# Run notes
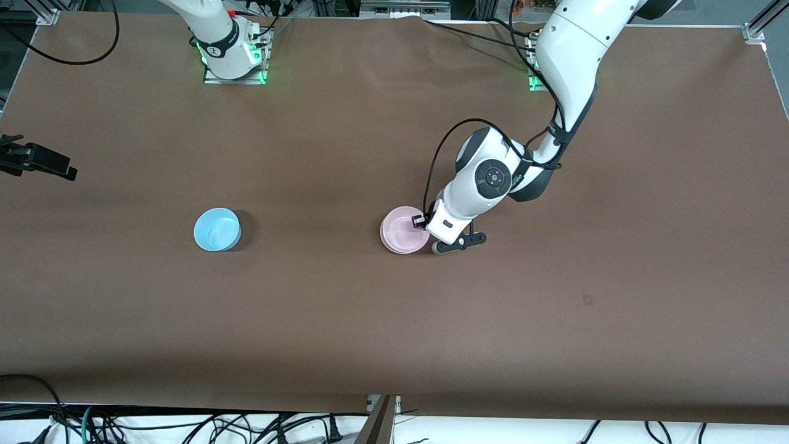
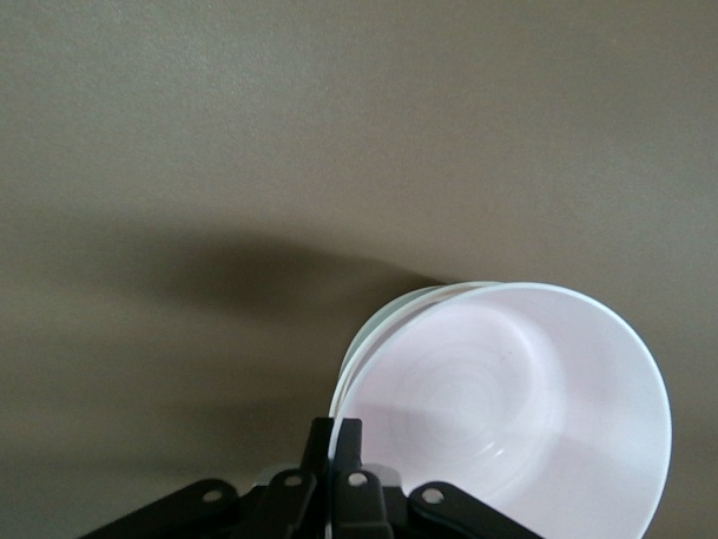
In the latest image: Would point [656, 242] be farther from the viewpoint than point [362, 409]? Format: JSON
{"answer": true}

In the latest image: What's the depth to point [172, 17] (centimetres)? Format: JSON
{"answer_cm": 16.4}

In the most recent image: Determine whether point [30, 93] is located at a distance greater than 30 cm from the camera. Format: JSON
{"answer": false}

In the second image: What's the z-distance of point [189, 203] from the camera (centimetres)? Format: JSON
{"answer_cm": 18.0}

